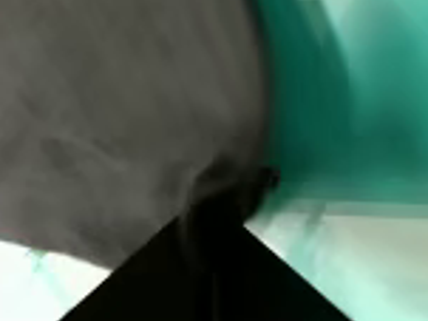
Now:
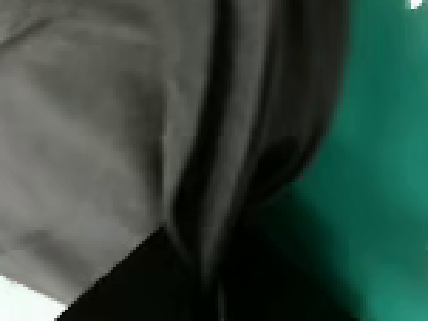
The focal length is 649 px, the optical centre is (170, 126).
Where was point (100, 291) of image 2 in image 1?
on the gripper
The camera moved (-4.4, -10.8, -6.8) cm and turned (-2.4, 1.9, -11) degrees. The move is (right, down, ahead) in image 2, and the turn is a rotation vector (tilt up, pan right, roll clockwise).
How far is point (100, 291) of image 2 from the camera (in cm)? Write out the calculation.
In image 1: it moves with the camera, so can't triangulate
Depth by eye ≈ 11.6 cm
